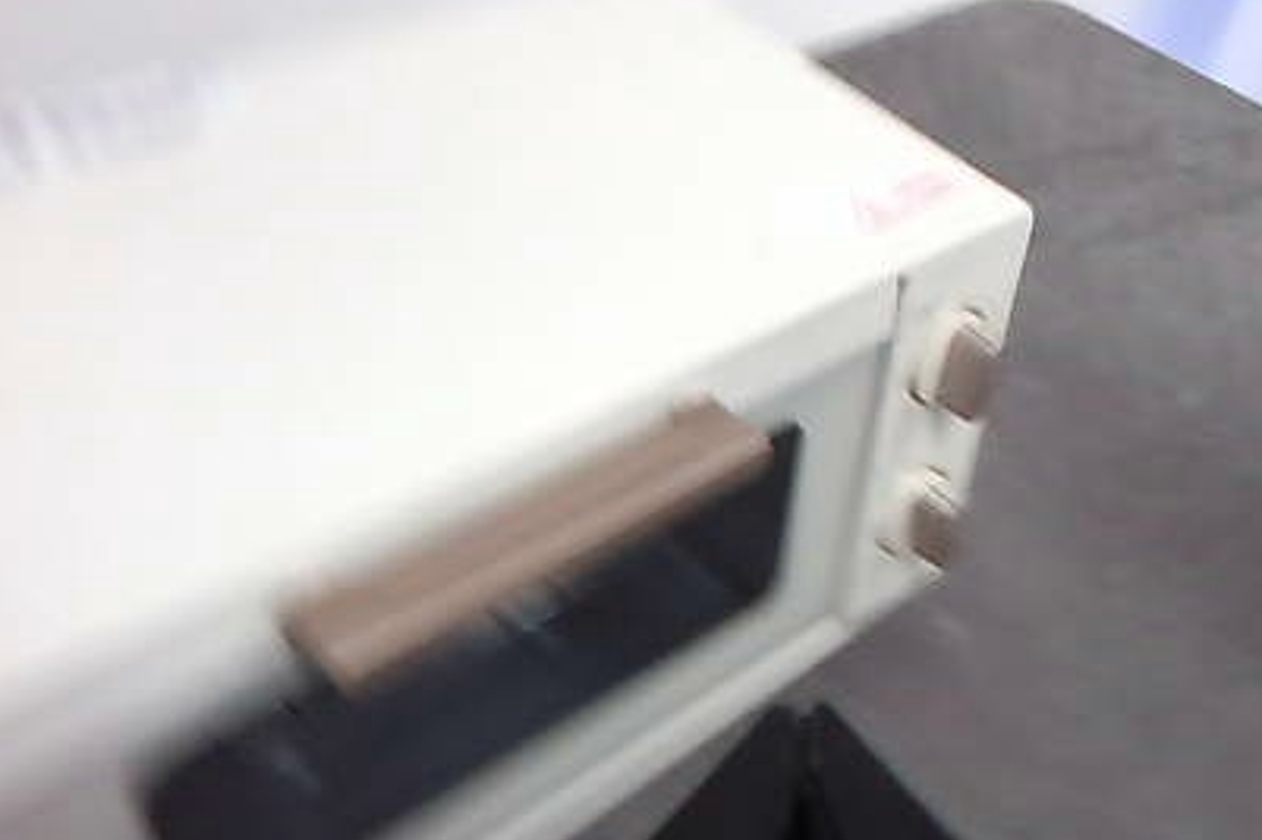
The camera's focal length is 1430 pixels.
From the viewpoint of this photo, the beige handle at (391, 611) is 13 in away.
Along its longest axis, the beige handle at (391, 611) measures 5 in.
